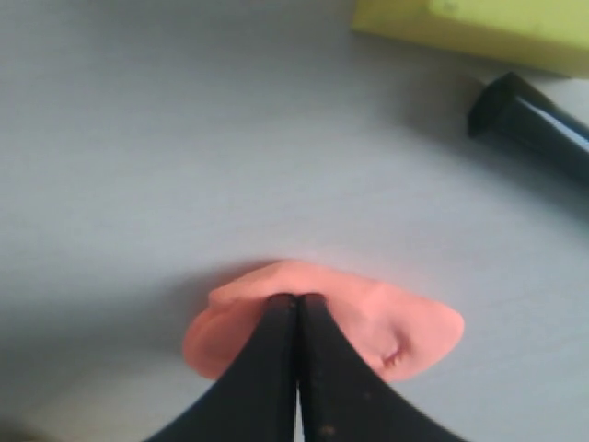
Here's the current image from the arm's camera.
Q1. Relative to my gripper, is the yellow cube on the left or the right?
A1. Right

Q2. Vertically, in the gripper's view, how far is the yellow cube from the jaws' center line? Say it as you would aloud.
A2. Up: seven centimetres

